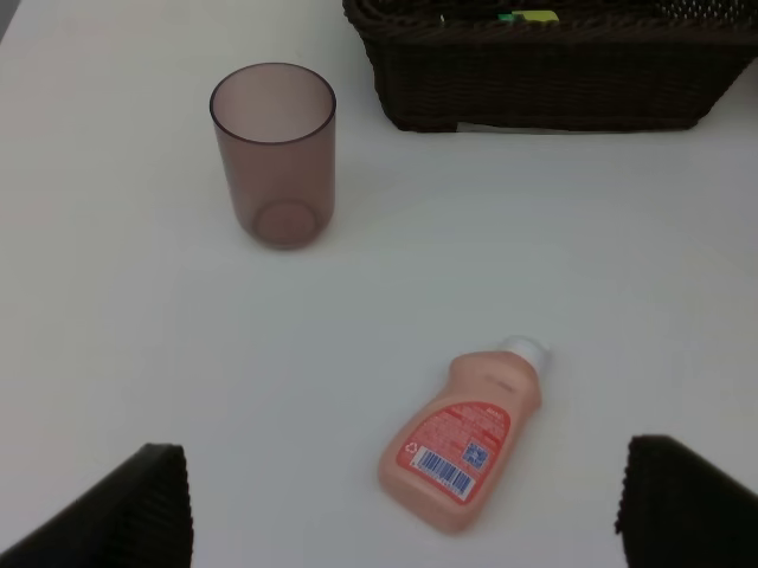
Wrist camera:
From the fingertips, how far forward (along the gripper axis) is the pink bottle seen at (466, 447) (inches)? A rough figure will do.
8 inches.

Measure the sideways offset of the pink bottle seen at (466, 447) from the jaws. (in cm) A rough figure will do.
4 centimetres right.

